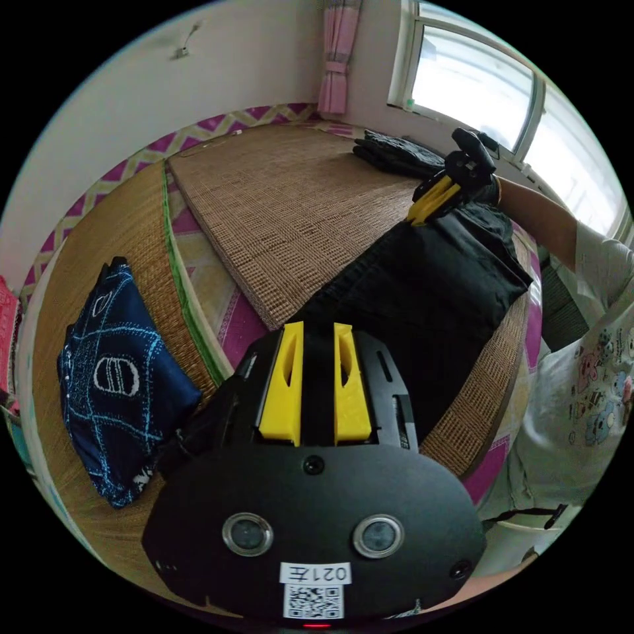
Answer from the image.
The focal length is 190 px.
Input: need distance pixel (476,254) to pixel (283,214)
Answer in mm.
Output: approx 482mm
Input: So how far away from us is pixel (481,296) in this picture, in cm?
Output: Somewhere near 30cm.
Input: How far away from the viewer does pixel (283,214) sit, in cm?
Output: Somewhere near 36cm.
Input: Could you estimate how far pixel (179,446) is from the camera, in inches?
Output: About 6in.
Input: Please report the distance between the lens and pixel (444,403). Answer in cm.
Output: About 21cm from the camera.
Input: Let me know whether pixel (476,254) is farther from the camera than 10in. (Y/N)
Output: Y
